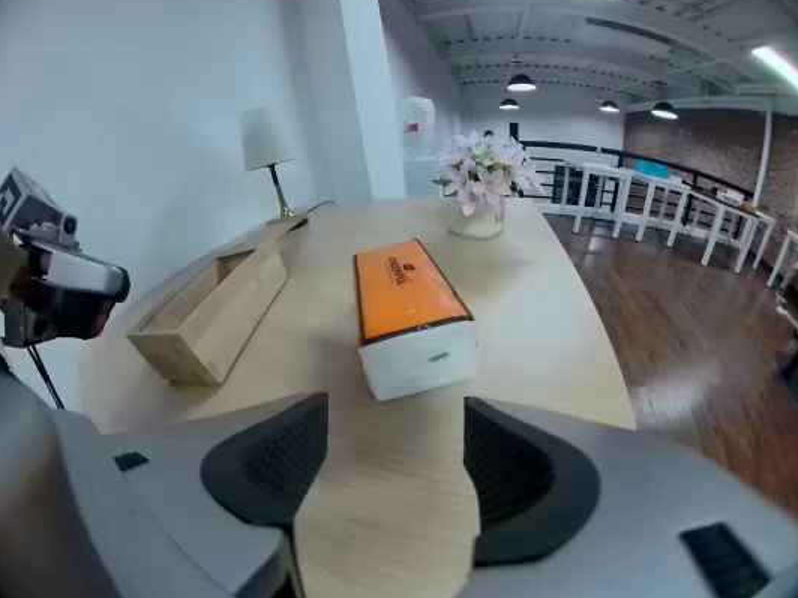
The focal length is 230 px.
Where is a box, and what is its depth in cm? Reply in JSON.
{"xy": [419, 331], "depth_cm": 14.7}
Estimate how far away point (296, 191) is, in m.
0.994
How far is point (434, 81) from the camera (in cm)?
309.3
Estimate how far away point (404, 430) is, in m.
0.159
